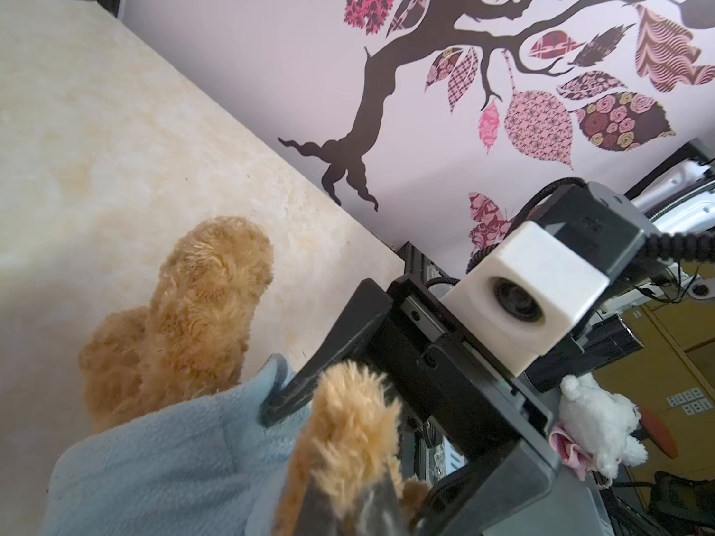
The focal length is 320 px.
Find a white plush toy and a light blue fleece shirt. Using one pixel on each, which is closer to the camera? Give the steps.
White plush toy: at (600, 418), depth ≈ 54.1 cm
Light blue fleece shirt: at (164, 493), depth ≈ 11.6 cm
Compare the depths: 11.6 < 54.1
Answer: light blue fleece shirt
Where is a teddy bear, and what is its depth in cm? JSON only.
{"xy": [164, 352], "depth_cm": 15.1}
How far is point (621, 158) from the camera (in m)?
0.56
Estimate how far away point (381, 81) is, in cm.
58.0
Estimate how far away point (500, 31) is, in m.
0.51
